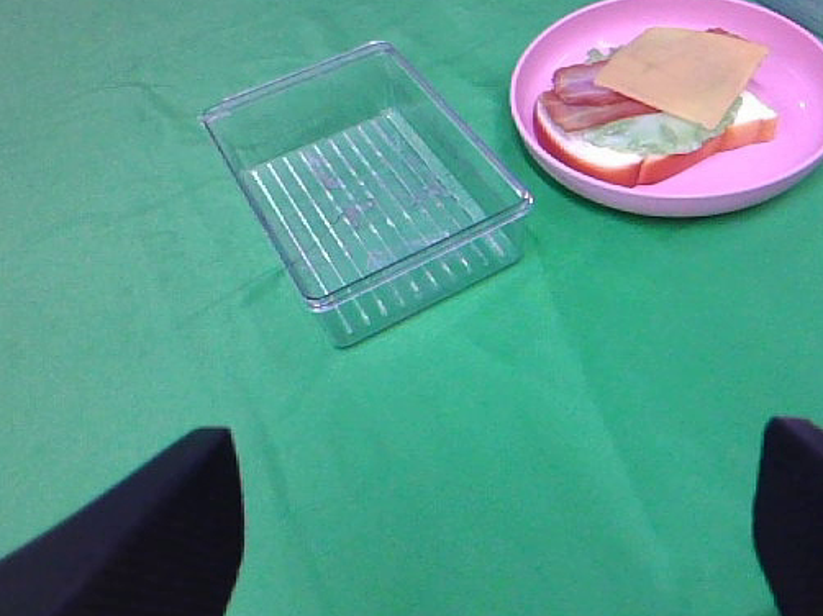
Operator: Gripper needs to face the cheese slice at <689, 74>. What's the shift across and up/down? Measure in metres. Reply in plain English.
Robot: Adjust 0.130 m right and 0.004 m up.
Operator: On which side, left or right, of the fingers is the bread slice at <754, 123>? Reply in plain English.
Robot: I'm going with right.
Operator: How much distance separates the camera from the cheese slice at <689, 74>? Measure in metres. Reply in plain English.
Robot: The depth is 0.518 m.
